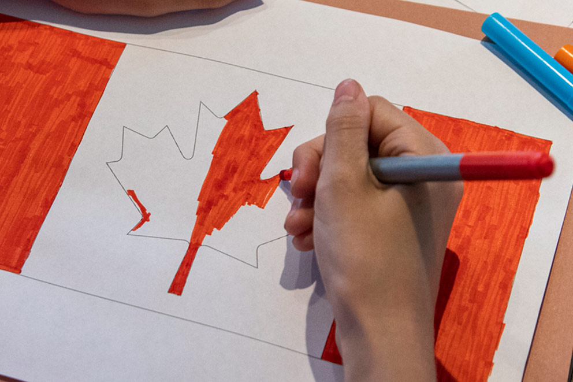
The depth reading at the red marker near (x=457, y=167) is 10.9 inches.
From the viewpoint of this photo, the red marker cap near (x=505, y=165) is 10.1 inches away.
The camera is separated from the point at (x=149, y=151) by 16.1 inches.
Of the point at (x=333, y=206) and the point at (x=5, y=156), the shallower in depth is the point at (x=333, y=206).
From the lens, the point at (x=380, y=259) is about 12.6 inches away.
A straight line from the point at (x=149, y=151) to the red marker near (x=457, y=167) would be 8.3 inches long.
